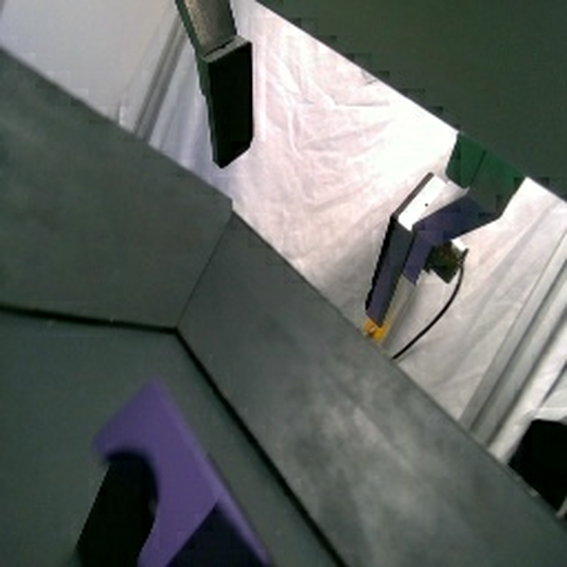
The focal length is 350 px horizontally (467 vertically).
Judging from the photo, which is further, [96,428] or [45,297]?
[45,297]

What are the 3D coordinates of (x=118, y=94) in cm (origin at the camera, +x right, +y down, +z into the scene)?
(-44.2, -40.1, 95.9)

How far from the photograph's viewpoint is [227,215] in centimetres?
65.0

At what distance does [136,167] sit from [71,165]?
0.303 feet

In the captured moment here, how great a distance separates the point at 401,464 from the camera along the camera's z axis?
0.409 m

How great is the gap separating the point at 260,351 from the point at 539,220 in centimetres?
43.1

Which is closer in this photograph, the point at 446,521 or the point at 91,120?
the point at 446,521

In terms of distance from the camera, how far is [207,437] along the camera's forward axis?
1.272 ft

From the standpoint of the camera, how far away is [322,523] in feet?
1.222

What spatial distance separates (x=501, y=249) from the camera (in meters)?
0.520

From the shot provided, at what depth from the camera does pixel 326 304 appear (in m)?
0.539

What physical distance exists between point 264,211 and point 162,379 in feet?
1.254

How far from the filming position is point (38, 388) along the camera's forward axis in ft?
0.980

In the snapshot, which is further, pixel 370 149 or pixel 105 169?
pixel 370 149

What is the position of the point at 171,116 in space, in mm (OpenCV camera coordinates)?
(-285, -344, 934)

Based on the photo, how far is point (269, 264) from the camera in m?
0.584

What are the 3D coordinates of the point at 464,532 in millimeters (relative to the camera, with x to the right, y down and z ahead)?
(201, 199, 369)

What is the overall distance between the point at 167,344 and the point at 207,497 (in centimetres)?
36.5

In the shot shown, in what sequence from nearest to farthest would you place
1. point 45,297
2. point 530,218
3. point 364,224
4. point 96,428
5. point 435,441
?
point 96,428 → point 45,297 → point 435,441 → point 530,218 → point 364,224

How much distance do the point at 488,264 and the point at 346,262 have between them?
219mm

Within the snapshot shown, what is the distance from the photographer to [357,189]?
0.632 metres

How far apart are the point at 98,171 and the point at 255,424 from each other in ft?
1.016

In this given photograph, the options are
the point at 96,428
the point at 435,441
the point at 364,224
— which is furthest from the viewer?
the point at 364,224
